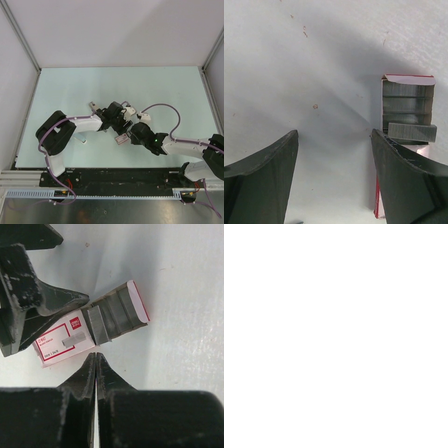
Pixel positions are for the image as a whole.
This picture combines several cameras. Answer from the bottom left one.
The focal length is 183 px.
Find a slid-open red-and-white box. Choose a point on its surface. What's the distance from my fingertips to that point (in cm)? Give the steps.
Where the fingertips would meet: at (96, 357), depth: about 14.9 cm
Slid-open red-and-white box: at (65, 343), depth: about 18.3 cm
Forward = object depth - fingertip depth = 18.3 - 14.9 = 3.4 cm
Right of the fingertips: about -3.1 cm
Down from the fingertips: about -1.1 cm
Total distance = sqrt(forward^2 + right^2 + down^2) = sqrt(3.4^2 + (-3.1)^2 + (-1.1)^2) = 4.7 cm
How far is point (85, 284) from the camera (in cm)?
18.0
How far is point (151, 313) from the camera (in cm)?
16.1
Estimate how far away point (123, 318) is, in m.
0.17
